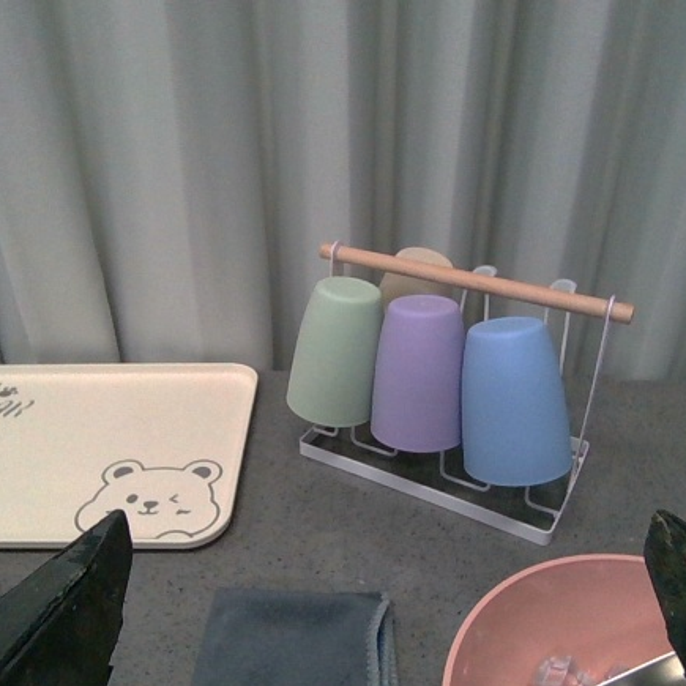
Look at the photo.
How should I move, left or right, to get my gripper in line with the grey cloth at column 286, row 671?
left
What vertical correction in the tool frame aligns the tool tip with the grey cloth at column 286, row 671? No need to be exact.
down: 0.27 m
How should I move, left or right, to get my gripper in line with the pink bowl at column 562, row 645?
right
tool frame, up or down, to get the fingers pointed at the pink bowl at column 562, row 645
down
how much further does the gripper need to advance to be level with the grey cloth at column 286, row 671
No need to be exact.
around 0.16 m
